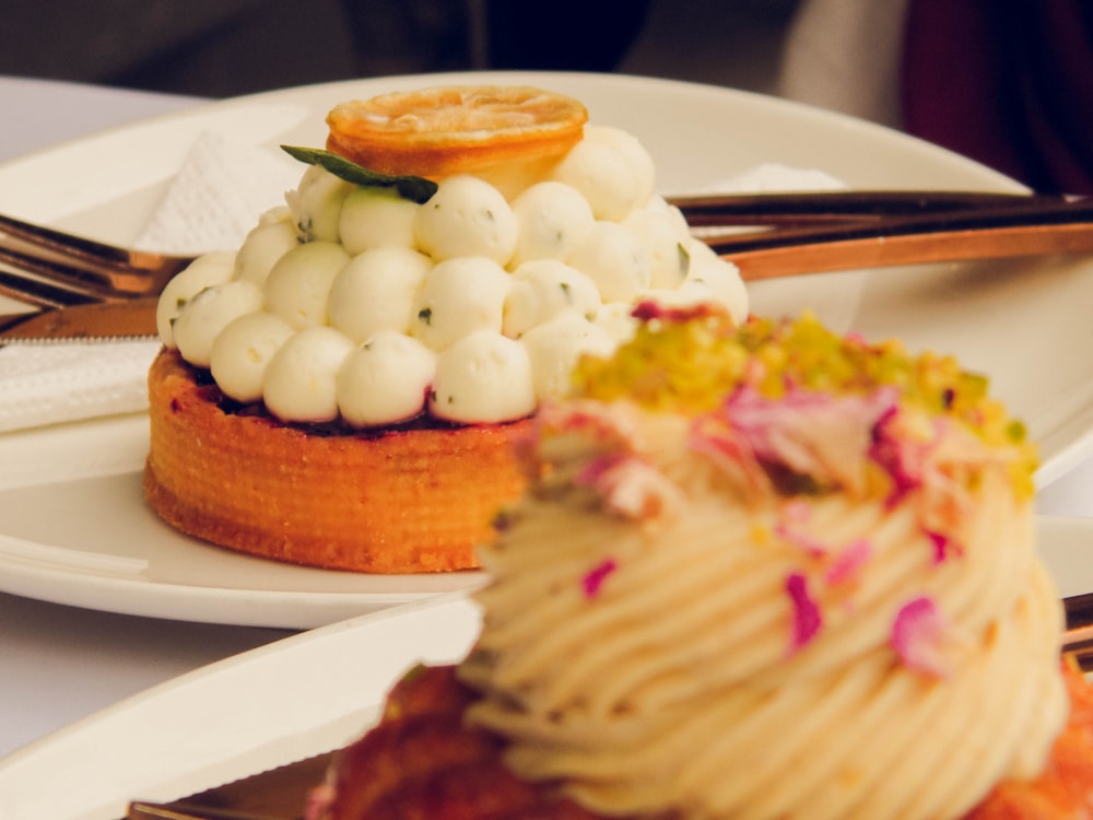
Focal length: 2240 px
the candied lemon slice at pixel x=454, y=129 depth	31.5 centimeters.
viewer distance to the round tart at pixel x=321, y=481	30.4 centimeters.
the green mint leaf at pixel x=363, y=174 distance to camera	30.8 centimeters.
greater camera distance (the white cream dome at pixel x=441, y=288, the surface at x=1088, y=306)	The surface at x=1088, y=306.
camera range to the surface at x=344, y=529	30.5 centimeters.
the surface at x=222, y=365 distance to camera	31.1 centimeters.
the surface at x=45, y=436 camera distance	34.6 centimeters.
